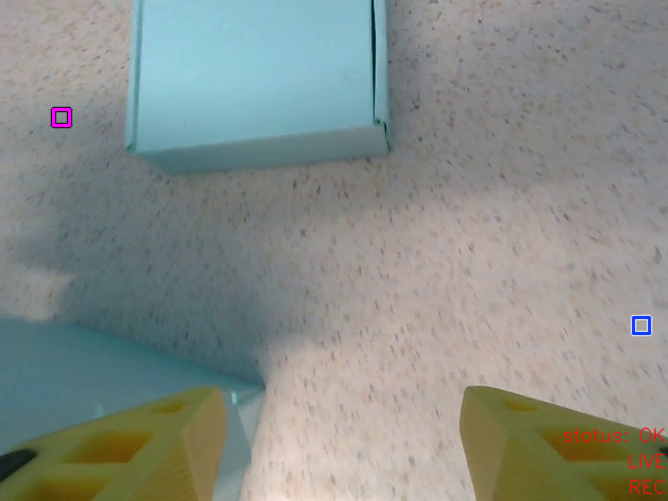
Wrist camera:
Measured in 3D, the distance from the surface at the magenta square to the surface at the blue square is 40 cm.
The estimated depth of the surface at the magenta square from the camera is 30 cm.
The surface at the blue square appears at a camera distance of 21 cm.
